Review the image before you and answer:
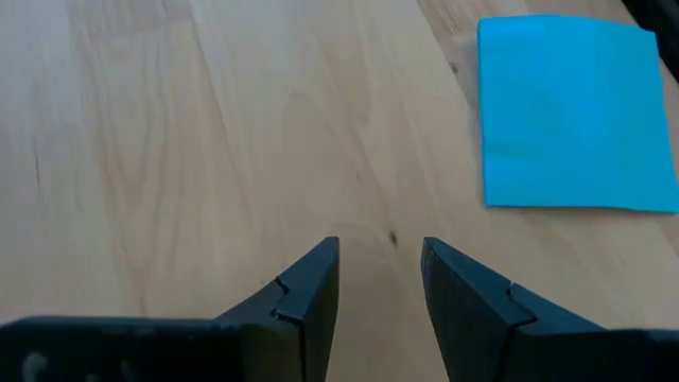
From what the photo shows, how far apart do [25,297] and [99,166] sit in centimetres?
4.8

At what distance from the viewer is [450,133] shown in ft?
0.448

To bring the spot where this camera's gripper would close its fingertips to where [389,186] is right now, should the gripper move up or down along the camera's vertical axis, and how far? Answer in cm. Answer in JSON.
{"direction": "up", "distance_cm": 2.2}

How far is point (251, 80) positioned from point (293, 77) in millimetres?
16

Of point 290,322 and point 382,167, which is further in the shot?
point 382,167

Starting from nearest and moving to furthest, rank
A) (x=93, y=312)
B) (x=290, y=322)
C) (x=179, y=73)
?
(x=290, y=322)
(x=93, y=312)
(x=179, y=73)

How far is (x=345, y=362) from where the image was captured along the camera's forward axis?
0.365ft

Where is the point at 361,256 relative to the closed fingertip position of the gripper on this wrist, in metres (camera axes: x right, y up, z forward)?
(-0.004, -0.002, 0.011)

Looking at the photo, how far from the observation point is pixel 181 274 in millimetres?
115

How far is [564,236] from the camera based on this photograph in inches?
5.07

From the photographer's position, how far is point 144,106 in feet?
0.426

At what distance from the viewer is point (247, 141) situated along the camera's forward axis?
128 mm

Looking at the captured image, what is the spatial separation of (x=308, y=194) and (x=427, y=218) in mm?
44

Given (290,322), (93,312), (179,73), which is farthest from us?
(179,73)

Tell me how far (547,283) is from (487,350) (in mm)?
74

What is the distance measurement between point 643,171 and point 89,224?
0.203 meters

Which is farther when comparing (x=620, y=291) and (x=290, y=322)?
(x=620, y=291)

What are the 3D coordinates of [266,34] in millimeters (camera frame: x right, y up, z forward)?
(-31, 67, 142)

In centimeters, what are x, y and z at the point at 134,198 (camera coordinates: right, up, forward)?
(-7.3, -0.1, 12.0)

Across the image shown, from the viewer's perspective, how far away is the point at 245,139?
12.8 cm

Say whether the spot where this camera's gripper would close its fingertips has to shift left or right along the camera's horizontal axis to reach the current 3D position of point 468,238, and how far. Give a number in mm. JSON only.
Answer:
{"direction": "right", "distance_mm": 36}

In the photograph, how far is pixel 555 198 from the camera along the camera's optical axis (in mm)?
124

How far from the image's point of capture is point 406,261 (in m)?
0.122

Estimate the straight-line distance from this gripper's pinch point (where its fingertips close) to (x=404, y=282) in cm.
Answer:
1.9

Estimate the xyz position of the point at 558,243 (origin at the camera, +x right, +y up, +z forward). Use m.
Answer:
(0.081, -0.018, 0.128)

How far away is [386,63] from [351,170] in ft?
0.164
